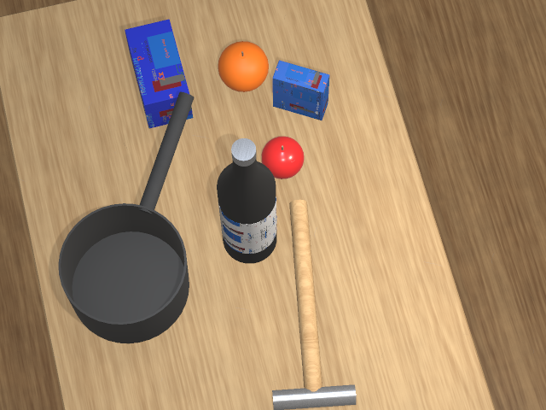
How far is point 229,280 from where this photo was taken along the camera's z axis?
6.562 ft

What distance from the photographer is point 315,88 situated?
200.8 centimetres

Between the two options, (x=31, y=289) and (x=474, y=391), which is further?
(x=31, y=289)

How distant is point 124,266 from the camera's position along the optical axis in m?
2.005

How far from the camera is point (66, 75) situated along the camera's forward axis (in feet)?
6.963

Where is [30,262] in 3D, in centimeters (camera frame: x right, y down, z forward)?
(-48.6, 11.5, 289.4)

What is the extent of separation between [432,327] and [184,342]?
13.36 inches

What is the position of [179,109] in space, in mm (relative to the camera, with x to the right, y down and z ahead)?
(-127, -129, 1965)

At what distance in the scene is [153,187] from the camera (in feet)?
6.383

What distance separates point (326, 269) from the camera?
2005mm

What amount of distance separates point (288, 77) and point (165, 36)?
0.191 meters

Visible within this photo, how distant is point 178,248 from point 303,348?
0.718 ft

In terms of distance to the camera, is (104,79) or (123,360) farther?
(104,79)

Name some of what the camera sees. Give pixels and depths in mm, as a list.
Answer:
- box (300, 90): 2021 mm
- bottle (247, 205): 1826 mm

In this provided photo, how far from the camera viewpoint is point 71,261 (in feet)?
6.469

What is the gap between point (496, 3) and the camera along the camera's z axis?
10.192ft

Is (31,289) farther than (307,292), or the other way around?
(31,289)

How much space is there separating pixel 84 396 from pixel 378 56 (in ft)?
2.149
